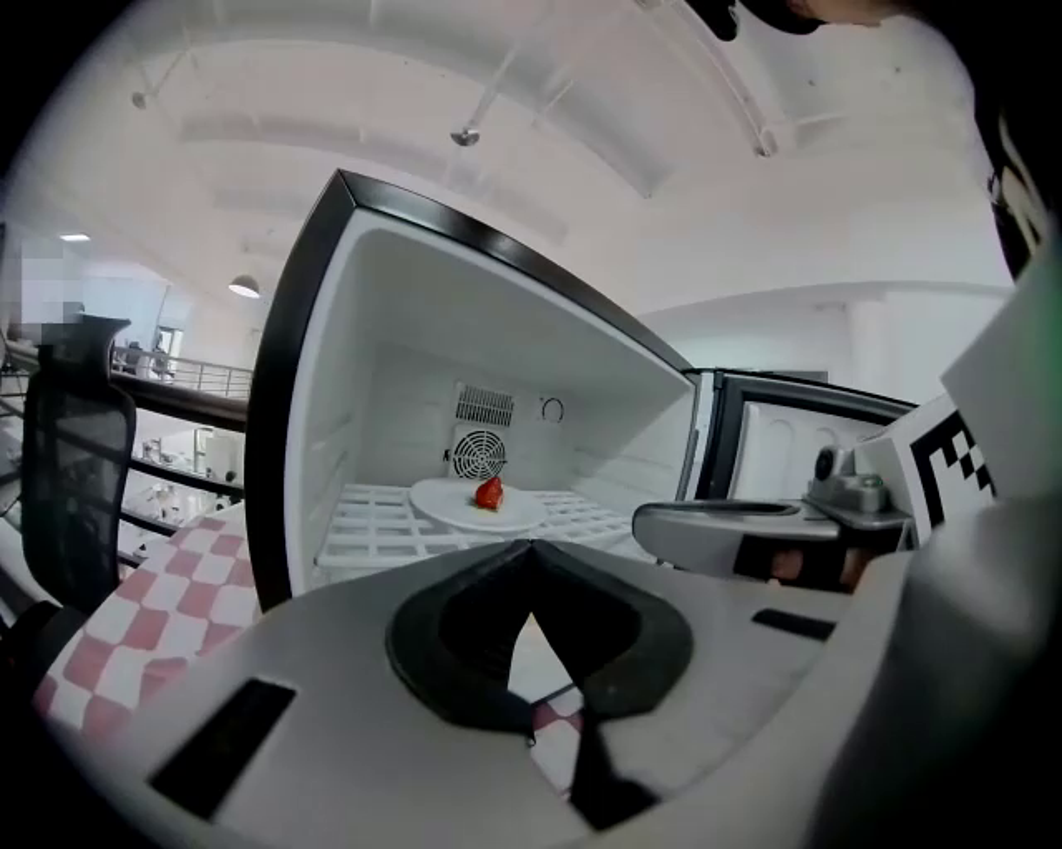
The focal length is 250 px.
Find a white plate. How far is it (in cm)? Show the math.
Position in the image: (443, 499)
Edge pixels: (411, 498), (546, 514)
Size in the image = √((546 - 411)² + (514 - 498)²) = 136 px
Real size ≈ 15.0 cm
Distance from the camera = focal length × real size / size in the image = 250 × 15.0 / 136 = 27.6 cm
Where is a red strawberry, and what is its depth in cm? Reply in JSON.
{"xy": [488, 496], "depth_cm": 26.2}
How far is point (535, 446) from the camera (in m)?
0.414
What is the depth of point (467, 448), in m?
0.339
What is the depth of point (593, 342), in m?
0.206
